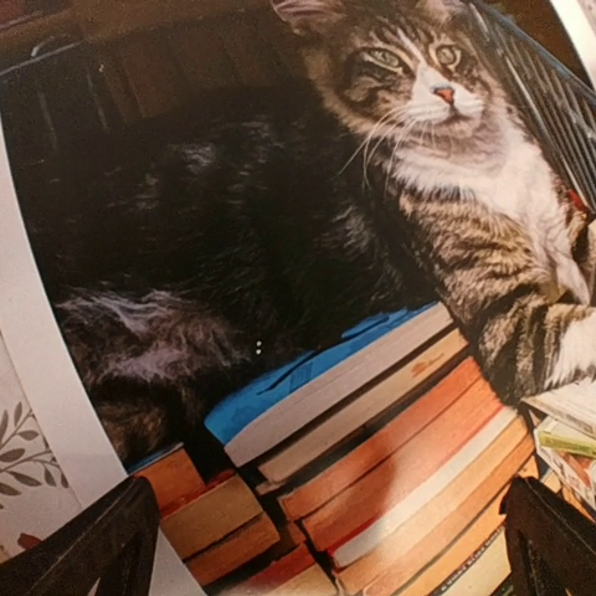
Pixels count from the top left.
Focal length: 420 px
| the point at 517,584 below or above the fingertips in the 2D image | Below |
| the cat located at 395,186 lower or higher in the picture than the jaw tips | Higher |
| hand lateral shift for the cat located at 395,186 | Right by 22mm |
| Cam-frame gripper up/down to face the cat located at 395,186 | Up |
